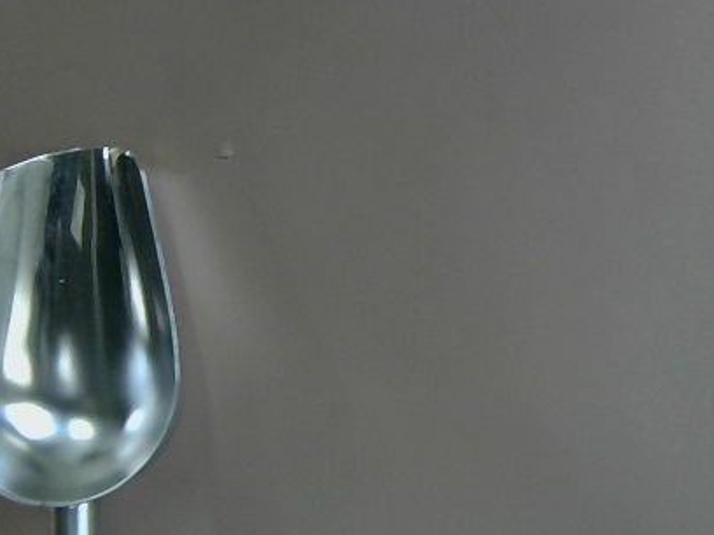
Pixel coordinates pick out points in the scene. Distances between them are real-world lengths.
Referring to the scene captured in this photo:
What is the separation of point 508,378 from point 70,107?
8.87 inches

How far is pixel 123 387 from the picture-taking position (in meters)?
0.366

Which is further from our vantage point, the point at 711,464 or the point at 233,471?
the point at 233,471

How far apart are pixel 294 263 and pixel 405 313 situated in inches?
2.08

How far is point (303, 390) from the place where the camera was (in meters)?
0.359

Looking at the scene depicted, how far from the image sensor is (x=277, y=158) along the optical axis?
13.93 inches

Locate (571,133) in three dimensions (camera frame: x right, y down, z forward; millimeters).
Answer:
(89, -56, 330)

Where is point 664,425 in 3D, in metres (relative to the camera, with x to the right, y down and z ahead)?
(0.129, 0.067, 0.331)

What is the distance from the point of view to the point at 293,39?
1.143 feet

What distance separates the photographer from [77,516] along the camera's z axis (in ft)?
1.244

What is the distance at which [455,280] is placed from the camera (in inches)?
13.52

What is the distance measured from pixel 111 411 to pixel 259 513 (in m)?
0.079

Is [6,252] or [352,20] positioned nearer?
[352,20]

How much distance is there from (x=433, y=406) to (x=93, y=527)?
6.48 inches

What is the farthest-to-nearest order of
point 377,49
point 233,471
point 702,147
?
point 233,471 → point 377,49 → point 702,147

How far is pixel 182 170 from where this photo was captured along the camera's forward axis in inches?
14.27

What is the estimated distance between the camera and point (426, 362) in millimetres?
348

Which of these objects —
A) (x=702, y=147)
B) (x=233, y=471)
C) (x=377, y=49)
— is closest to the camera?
(x=702, y=147)

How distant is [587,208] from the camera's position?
0.331 m

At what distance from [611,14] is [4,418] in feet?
1.021

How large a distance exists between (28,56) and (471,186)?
204mm

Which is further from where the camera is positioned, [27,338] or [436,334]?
[27,338]

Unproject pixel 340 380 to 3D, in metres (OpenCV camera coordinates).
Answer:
(-0.007, 0.049, 0.356)
